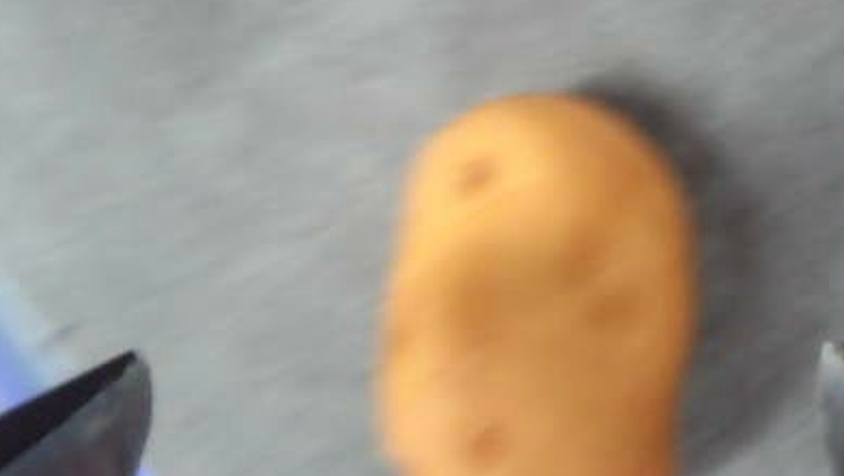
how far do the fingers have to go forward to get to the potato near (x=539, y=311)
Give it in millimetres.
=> Something like 34 millimetres.
